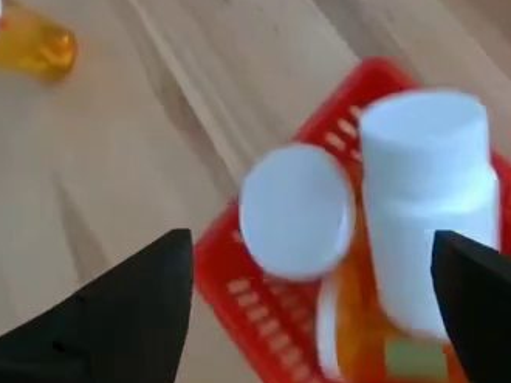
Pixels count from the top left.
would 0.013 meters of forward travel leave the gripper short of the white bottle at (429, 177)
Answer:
Yes.
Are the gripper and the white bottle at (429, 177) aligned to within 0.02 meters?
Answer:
No.
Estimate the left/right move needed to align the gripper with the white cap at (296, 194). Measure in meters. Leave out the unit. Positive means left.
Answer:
+0.002
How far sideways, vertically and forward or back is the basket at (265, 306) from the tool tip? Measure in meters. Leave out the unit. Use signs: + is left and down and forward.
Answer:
(+0.013, +0.070, +0.074)
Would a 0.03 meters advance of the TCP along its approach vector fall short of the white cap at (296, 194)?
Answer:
Yes.
